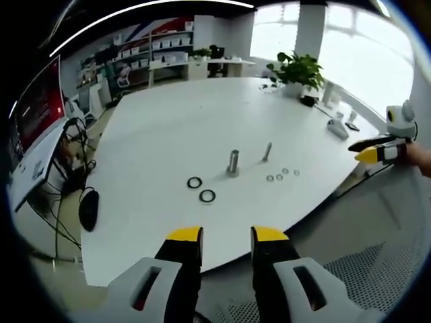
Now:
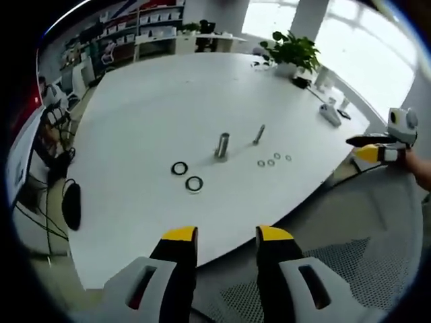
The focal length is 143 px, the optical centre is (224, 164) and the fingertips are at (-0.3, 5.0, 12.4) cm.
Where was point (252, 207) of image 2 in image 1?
[261, 217]
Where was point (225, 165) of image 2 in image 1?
[237, 180]
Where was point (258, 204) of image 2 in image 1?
[267, 214]
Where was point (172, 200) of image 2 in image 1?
[185, 211]
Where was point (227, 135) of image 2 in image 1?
[237, 152]
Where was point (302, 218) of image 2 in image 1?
[311, 227]
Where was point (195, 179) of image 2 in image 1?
[208, 192]
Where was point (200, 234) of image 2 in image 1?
[205, 235]
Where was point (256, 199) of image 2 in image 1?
[265, 210]
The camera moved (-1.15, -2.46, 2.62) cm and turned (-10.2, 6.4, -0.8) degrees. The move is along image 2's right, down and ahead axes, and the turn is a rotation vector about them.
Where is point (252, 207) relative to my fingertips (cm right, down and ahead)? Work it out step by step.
In image 1: (261, 217)
Lens distortion: too large to triangulate
Estimated depth ≈ 26.6 cm
Right of the camera ≈ 5.3 cm
Down from the camera ≈ 8.4 cm
Offset = (right, down, depth) - fingertips = (5.3, 8.4, 26.6) - (-0.3, 5.0, 12.4) = (5.6, 3.4, 14.2) cm
Would the fingertips close on that exact spot? no
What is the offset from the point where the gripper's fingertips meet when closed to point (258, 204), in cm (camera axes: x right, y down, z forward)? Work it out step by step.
In image 1: (267, 214)
Lens distortion: too large to triangulate
Estimated depth ≈ 27.2 cm
Right of the camera ≈ 6.8 cm
Down from the camera ≈ 7.9 cm
Offset = (right, down, depth) - fingertips = (6.8, 7.9, 27.2) - (-0.3, 5.0, 12.4) = (7.1, 2.9, 14.8) cm
Would the fingertips close on that exact spot? no
